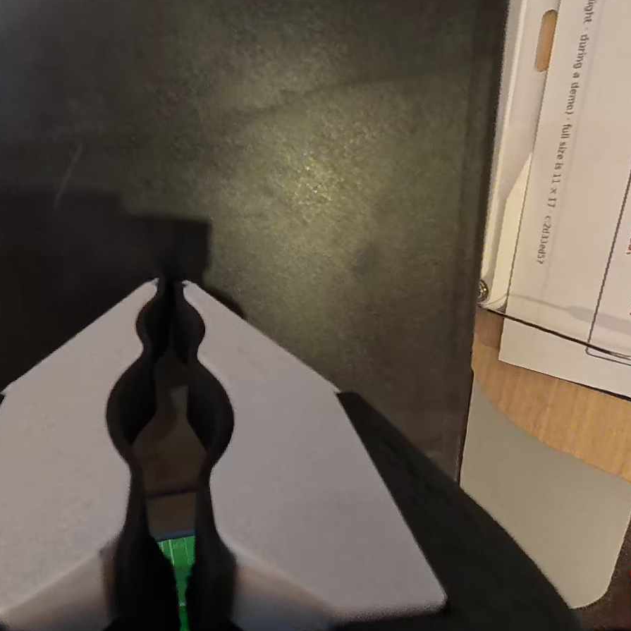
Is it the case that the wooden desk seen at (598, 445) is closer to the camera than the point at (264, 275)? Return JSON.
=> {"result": false}
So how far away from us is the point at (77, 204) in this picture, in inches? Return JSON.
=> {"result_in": 5.2}
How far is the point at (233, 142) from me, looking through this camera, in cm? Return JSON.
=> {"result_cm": 13.9}
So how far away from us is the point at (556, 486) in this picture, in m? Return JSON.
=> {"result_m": 0.534}
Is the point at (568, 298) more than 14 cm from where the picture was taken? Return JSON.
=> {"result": true}
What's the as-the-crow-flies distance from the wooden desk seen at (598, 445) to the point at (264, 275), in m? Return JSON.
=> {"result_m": 0.196}
